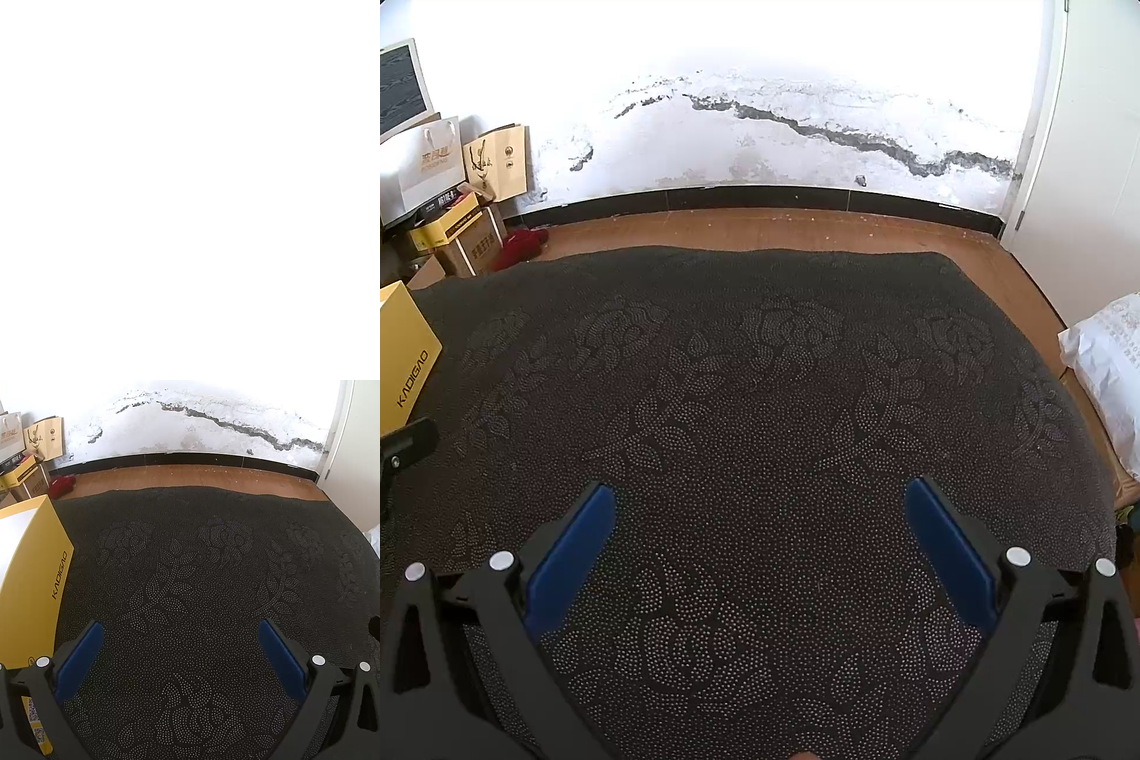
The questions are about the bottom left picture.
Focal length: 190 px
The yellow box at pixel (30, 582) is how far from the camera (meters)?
0.149 m, roughly.
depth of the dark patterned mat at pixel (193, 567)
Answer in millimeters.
It's 263 mm away.
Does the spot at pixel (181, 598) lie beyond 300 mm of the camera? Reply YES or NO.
NO.
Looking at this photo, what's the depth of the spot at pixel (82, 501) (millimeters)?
Approximately 347 mm.
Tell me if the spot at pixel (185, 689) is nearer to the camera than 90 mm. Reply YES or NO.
NO.
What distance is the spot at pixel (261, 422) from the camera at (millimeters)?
About 1080 mm.
